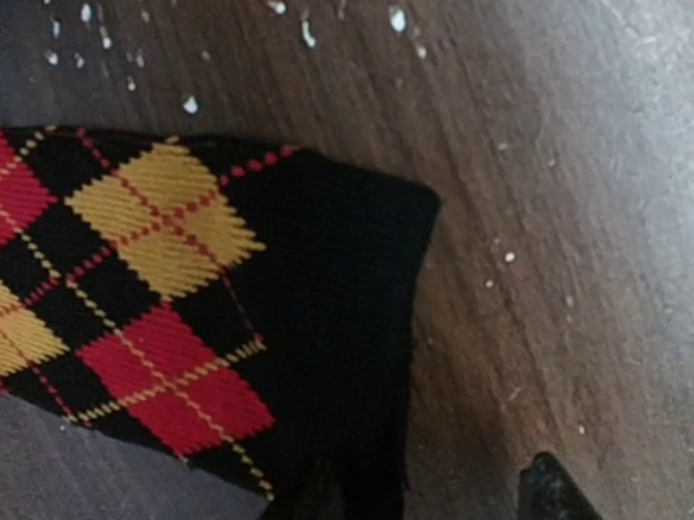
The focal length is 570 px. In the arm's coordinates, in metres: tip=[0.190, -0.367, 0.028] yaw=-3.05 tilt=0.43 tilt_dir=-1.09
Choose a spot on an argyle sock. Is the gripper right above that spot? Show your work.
Argyle sock: pixel (193, 296)
Where the gripper would land: (444, 436)
Offset right in the image ~ -0.055 m
Offset up in the image ~ 0.029 m
Image right, in the arm's axes = (cos(yaw), sin(yaw)) = (cos(-3.05), sin(-3.05)) = (-0.996, -0.091)
Image up, in the arm's axes = (-sin(yaw), cos(yaw)) = (0.091, -0.996)
Move = offset right * image right + offset up * image up = -0.055 * (-0.996, -0.091) + 0.029 * (0.091, -0.996) = (0.057, -0.024) m
Goal = tip + move = (0.190, -0.367) + (0.057, -0.024) = (0.247, -0.391) m
Distance to move = sqrt(0.057**2 + (-0.024)**2) = 0.062 m
Lined up (within 0.02 m)? 0.062 >= 0.02, so no
